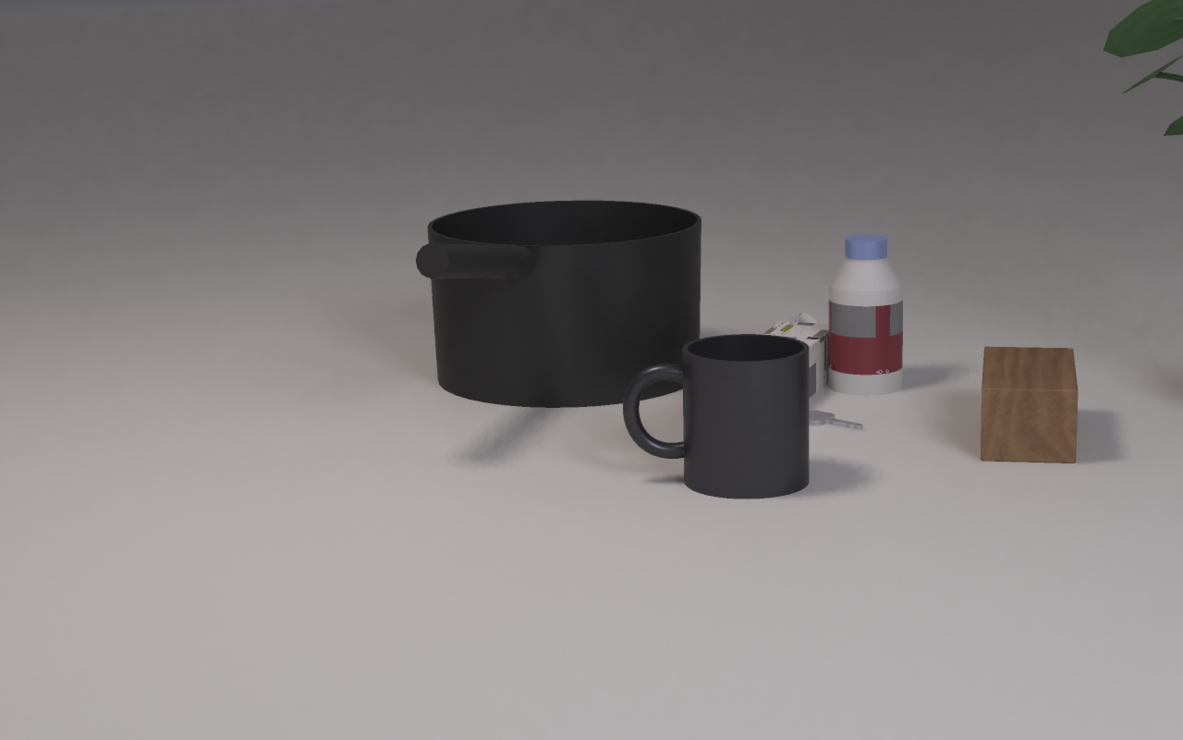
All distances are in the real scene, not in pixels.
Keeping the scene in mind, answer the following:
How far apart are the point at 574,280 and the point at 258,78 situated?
2.491m

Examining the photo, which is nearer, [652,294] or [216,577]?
[216,577]

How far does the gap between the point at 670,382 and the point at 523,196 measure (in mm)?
944

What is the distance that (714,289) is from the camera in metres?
1.917

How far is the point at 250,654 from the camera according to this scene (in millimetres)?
1062

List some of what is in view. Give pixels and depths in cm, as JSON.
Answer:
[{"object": "mug", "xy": [736, 415], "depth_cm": 128.4}, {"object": "key", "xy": [830, 419], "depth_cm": 145.8}]

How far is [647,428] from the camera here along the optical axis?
1459 mm

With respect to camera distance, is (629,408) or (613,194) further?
(613,194)

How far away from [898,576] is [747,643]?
0.128 meters

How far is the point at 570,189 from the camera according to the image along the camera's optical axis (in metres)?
2.507

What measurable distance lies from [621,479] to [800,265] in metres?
0.717

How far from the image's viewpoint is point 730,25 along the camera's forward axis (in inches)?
188.09

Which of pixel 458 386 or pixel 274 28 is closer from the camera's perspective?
pixel 458 386

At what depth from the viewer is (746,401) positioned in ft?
4.203

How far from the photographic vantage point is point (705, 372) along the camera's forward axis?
1.287m

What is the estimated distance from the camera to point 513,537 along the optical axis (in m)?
1.233

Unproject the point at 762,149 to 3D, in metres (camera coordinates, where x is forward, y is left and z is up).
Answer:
(2.798, -0.219, 0.284)

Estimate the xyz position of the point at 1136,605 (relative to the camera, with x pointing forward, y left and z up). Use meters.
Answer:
(1.099, -0.275, -0.119)
